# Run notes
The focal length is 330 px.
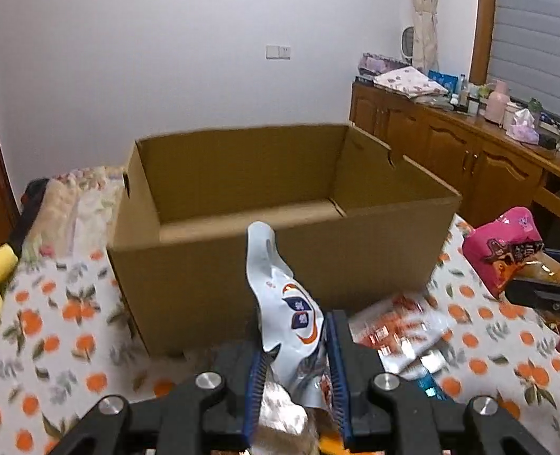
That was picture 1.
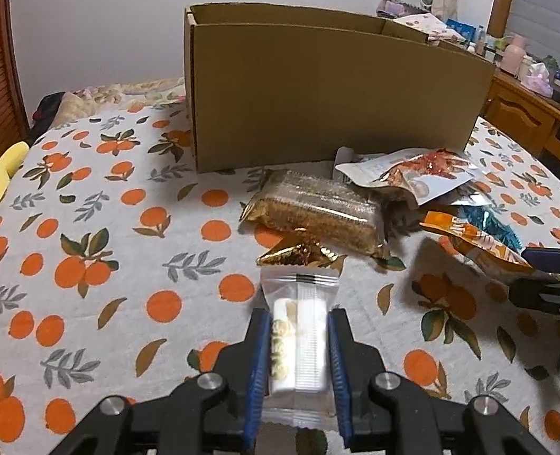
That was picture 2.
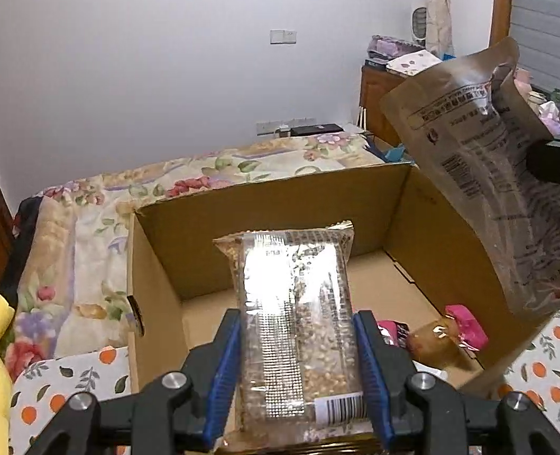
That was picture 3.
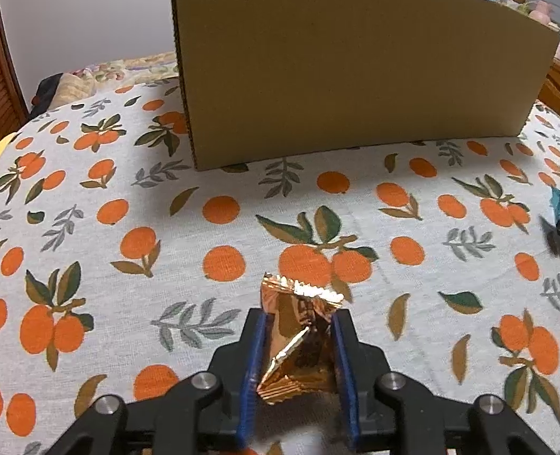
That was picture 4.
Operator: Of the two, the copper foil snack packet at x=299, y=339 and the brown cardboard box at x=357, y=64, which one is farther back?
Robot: brown cardboard box
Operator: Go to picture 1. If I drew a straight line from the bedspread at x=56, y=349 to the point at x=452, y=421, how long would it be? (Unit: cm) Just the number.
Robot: 33.1
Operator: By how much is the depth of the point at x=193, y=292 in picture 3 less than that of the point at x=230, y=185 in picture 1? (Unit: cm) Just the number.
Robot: 10.4
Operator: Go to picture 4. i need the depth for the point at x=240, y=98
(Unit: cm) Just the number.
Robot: 16.5
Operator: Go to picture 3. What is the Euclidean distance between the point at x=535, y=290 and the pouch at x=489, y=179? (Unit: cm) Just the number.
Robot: 8.4
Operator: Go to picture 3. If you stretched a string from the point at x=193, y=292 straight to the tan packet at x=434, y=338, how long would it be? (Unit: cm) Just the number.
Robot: 25.1
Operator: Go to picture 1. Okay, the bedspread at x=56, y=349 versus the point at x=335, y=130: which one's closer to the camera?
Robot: bedspread at x=56, y=349
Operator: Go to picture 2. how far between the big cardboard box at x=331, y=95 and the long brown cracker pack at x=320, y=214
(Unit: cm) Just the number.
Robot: 10.7
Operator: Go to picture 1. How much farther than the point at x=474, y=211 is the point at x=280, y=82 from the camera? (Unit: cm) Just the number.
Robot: 63.4
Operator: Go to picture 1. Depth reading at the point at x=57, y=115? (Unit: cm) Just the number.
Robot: 160.0
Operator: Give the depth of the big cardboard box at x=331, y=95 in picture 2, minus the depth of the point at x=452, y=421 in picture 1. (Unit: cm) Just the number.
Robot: 18.7
